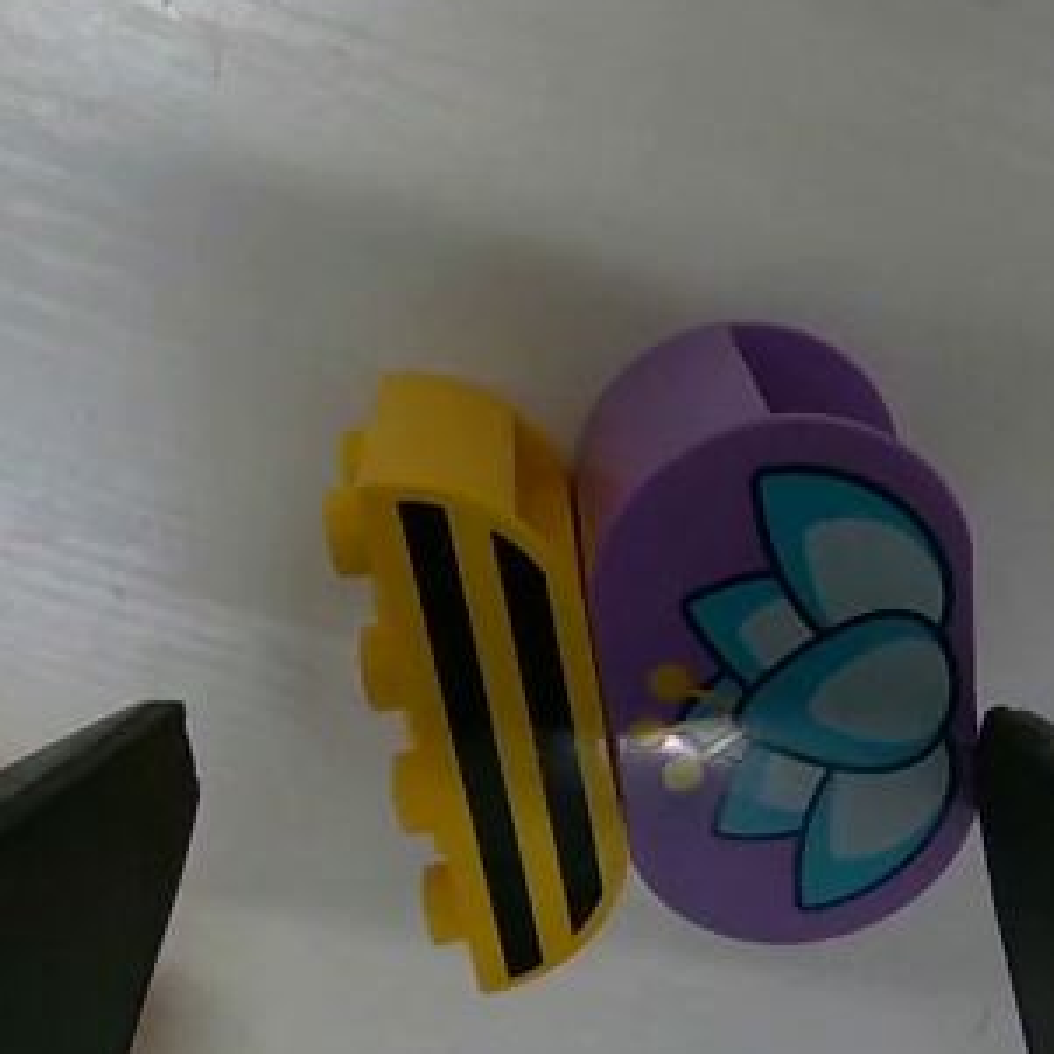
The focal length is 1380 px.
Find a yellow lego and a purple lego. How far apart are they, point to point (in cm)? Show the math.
Yellow lego: pixel (449, 509), depth ≈ 13.0 cm
Purple lego: pixel (779, 551), depth ≈ 13.2 cm
Gap across the image ≈ 3.1 cm
Depth gap = 13.2 - 13.0 = 0.2 cm
Straight-line distance = √(gap across the image² + depth gap²) = √(3.1² + 0.2²) = 3.1 cm
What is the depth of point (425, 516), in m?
0.13
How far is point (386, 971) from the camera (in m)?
0.19
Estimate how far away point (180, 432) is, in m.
0.16
